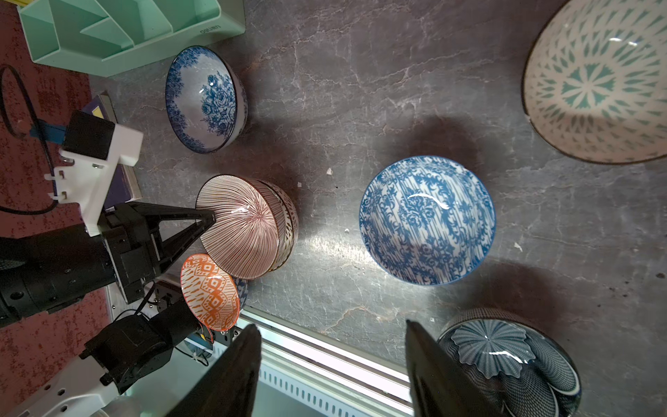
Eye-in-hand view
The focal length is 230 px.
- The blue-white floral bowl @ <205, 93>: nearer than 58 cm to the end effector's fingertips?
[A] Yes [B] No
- [A]
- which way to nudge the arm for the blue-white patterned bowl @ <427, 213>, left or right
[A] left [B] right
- [B]
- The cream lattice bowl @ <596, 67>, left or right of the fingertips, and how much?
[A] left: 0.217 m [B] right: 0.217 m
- [B]
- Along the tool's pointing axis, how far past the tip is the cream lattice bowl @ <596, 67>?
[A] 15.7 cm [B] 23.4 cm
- [A]
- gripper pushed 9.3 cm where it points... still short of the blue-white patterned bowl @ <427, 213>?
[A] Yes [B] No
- [A]
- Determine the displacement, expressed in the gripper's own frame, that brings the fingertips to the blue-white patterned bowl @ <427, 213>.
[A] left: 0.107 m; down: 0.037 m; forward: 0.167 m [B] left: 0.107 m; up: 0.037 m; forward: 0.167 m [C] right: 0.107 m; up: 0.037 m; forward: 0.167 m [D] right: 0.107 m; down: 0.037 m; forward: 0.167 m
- [D]
